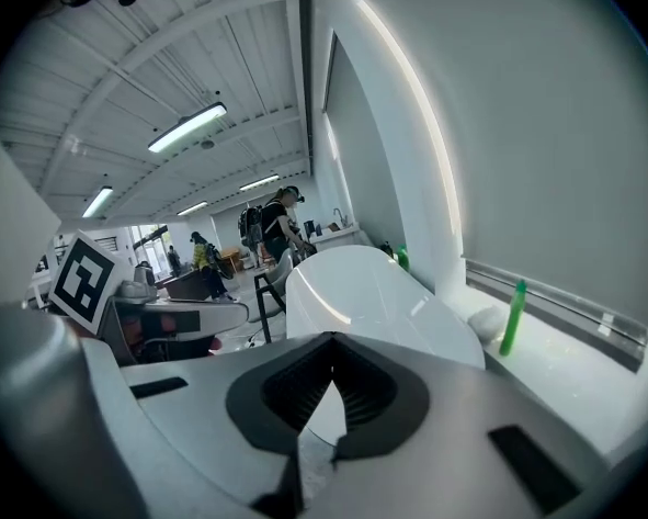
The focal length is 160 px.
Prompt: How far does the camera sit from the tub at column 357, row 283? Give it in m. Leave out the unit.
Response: 1.17

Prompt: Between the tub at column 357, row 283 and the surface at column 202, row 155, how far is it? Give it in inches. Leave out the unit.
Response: 122

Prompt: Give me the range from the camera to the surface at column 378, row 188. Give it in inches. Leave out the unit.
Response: 48

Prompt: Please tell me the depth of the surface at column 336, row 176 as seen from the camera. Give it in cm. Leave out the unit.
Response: 205

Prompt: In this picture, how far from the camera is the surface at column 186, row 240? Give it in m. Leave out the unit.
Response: 3.78

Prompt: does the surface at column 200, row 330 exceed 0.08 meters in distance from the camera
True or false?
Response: True

